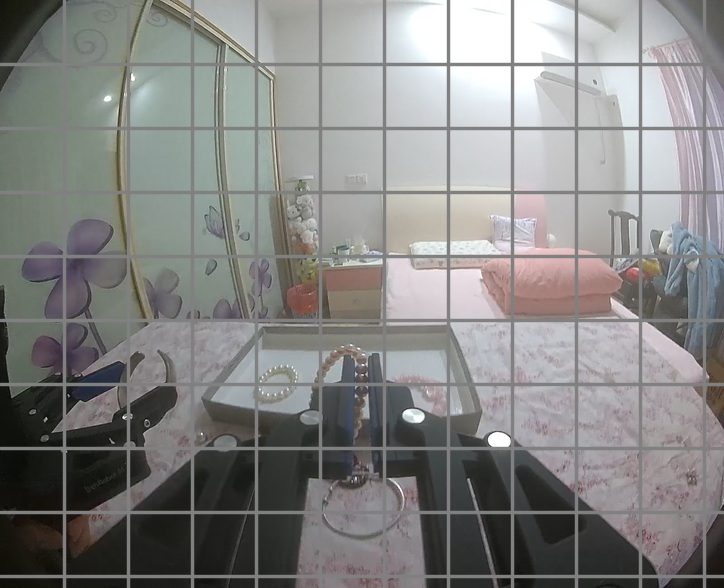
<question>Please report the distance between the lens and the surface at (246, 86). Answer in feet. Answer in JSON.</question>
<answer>{"result_ft": 4.9}</answer>
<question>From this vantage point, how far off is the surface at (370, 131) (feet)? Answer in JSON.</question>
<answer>{"result_ft": 6.7}</answer>
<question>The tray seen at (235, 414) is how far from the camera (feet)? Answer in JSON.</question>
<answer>{"result_ft": 0.9}</answer>
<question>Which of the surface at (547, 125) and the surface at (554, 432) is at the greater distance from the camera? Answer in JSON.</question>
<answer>{"result": "surface at (547, 125)"}</answer>
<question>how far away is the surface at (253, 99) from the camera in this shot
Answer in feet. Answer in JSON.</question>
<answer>{"result_ft": 5.4}</answer>
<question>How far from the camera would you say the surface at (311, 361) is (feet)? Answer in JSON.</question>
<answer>{"result_ft": 1.4}</answer>
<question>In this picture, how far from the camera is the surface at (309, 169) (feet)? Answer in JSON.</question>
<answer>{"result_ft": 7.2}</answer>
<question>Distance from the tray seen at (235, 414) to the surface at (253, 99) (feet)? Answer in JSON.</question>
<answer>{"result_ft": 7.4}</answer>
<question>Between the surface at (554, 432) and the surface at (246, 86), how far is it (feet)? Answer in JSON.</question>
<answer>{"result_ft": 7.8}</answer>
